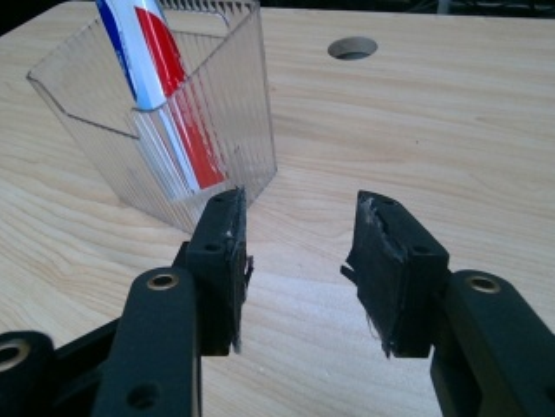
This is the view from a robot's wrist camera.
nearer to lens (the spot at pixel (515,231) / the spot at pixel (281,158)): the spot at pixel (515,231)
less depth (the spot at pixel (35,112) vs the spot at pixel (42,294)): the spot at pixel (42,294)
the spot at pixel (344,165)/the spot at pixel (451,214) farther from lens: the spot at pixel (344,165)
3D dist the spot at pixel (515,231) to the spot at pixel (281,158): 0.160m
